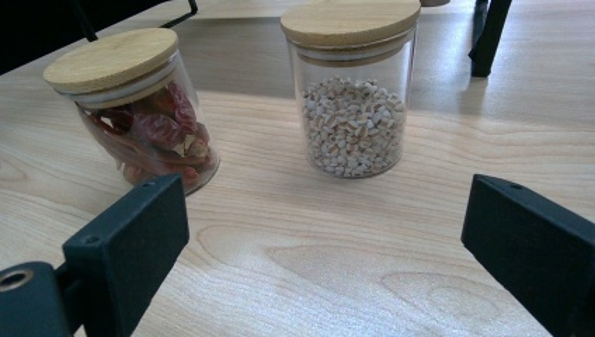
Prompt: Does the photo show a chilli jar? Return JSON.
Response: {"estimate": true}

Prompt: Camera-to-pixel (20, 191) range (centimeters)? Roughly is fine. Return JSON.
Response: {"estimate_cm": 23}

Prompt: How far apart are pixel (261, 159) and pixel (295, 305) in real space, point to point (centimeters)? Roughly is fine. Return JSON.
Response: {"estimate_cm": 11}

